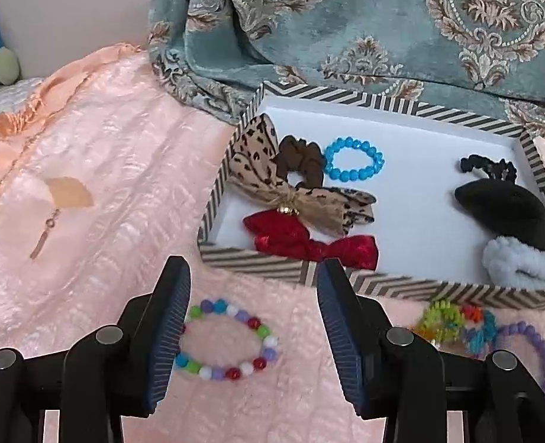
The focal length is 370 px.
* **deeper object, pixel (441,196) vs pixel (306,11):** pixel (306,11)
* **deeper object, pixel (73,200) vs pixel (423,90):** pixel (423,90)
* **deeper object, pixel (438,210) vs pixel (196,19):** pixel (196,19)
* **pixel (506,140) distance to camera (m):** 0.38
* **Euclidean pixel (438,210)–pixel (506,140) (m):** 0.17
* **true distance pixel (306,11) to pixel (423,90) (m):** 0.18
